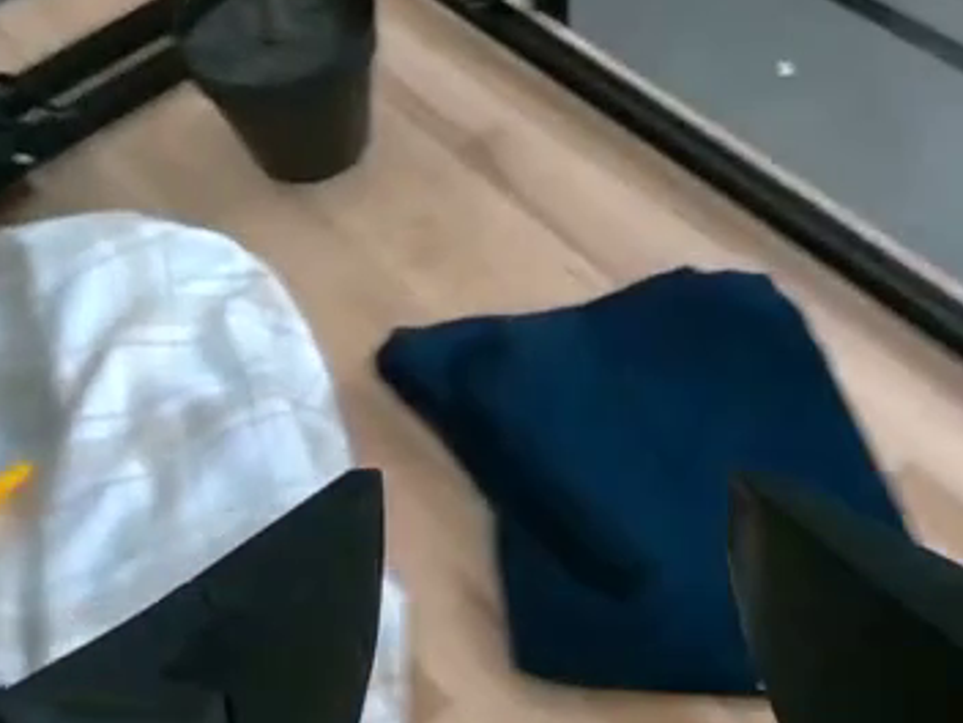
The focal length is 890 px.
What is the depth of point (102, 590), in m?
0.422
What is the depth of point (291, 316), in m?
0.509
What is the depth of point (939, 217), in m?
1.640
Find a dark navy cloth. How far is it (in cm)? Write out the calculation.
Position in the image: (633, 395)
Opposite edges: (577, 307), (754, 687)
Size in the image = √((754 - 577)² + (687 - 307)²) = 419 px
True size ≈ 21.8 cm
Depth = focal length · true size / size in the image = 890 · 21.8 / 419 = 46.3 cm
